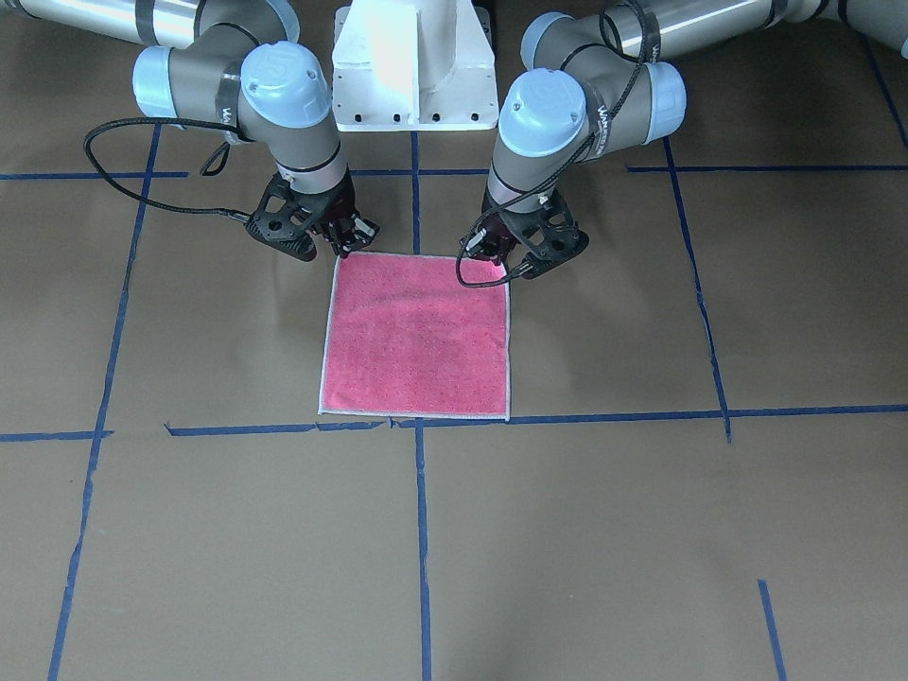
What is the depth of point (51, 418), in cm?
81.4
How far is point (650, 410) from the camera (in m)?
0.852
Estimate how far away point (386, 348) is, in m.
0.872
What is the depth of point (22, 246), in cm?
91.4
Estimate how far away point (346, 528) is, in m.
0.779
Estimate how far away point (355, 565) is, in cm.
75.9
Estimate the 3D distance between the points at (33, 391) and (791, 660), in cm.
96.3
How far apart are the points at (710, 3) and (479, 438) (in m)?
0.576
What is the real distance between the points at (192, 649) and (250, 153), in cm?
68.3
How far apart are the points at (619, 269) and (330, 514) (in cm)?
51.6
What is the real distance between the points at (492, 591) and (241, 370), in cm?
41.9
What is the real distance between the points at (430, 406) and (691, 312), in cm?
39.0
